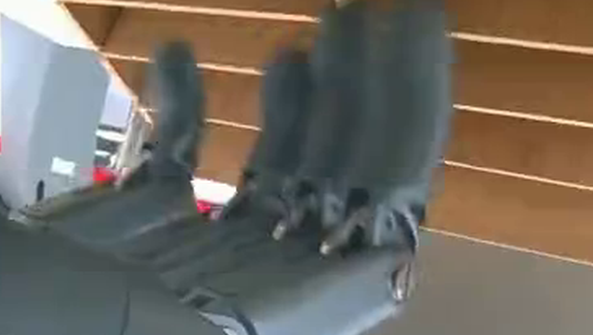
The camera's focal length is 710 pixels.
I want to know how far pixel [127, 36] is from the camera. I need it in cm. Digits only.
21.8
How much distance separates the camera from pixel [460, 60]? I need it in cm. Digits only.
17.0
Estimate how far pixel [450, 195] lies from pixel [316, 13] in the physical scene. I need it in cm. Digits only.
8.2
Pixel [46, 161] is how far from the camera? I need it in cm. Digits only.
157.1
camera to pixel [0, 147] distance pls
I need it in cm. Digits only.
155.1
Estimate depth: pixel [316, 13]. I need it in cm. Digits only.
16.1
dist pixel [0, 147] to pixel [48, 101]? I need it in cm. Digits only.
13.5
